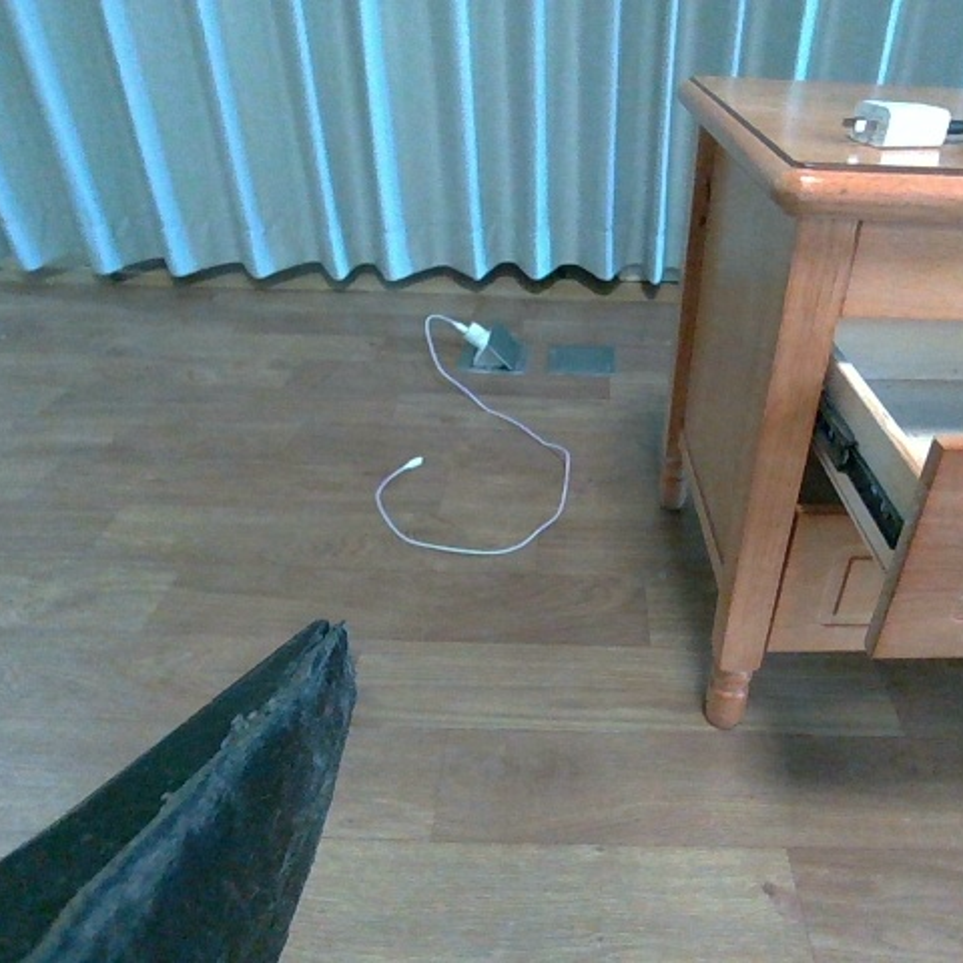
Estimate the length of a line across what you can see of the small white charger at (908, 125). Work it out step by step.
Physical size: about 6.3 cm
Edges: (845, 121), (947, 129)
Size in pixels = sqrt((947 - 845)^2 + (129 - 121)^2) = 102 px
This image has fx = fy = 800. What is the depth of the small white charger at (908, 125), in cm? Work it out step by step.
Depth = focal length * physical size / size in pixels = 800 * 6.3 / 102 = 49.4 cm
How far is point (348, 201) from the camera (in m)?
1.656
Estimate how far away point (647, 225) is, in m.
1.741
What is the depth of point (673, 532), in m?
1.024
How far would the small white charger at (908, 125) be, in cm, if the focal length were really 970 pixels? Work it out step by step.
Depth = focal length * physical size / size in pixels = 970 * 6.3 / 102 = 59.9 cm
